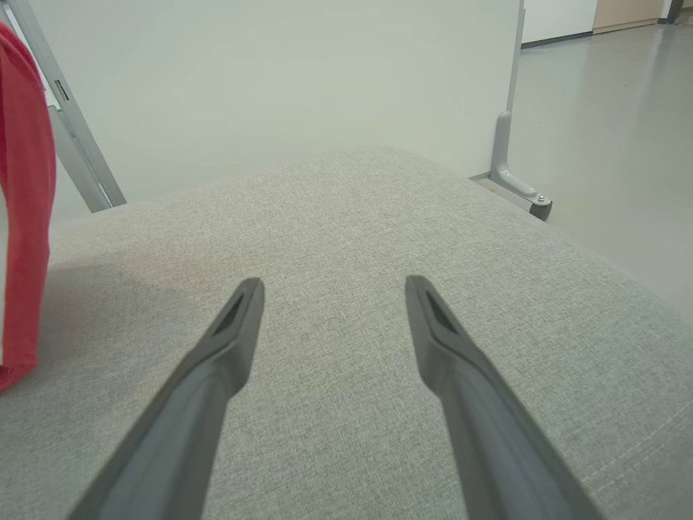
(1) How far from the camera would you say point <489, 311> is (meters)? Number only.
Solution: 0.243
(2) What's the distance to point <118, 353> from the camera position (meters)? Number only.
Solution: 0.222
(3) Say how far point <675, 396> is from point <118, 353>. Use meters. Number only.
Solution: 0.329
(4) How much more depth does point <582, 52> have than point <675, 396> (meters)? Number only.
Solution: 2.729
